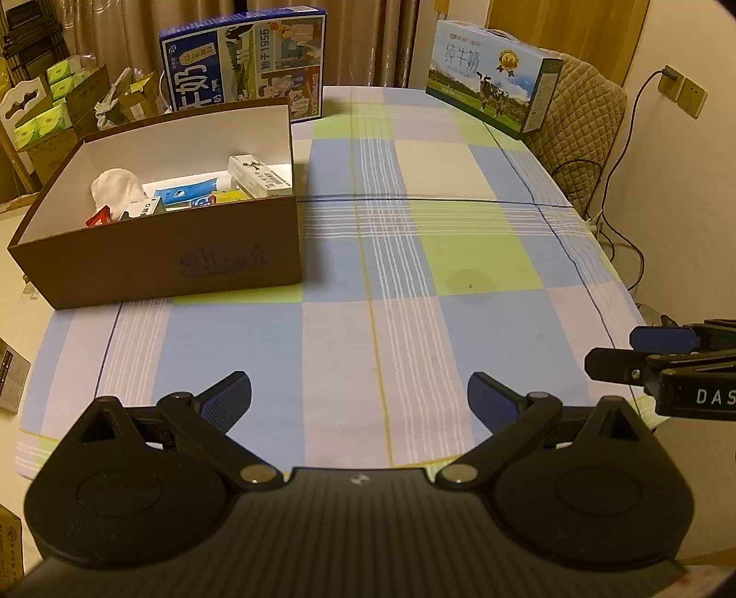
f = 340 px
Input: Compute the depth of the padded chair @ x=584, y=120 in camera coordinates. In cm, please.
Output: 75.0 centimeters.
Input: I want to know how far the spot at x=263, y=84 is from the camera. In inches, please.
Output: 19.8 inches.
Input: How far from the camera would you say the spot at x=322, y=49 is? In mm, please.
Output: 495 millimeters.
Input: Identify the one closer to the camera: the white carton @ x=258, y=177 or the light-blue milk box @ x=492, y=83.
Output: The white carton.
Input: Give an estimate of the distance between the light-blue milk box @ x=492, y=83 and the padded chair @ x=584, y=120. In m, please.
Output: 0.405 meters.
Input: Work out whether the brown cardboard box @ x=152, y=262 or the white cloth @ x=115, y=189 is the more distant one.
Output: The white cloth.
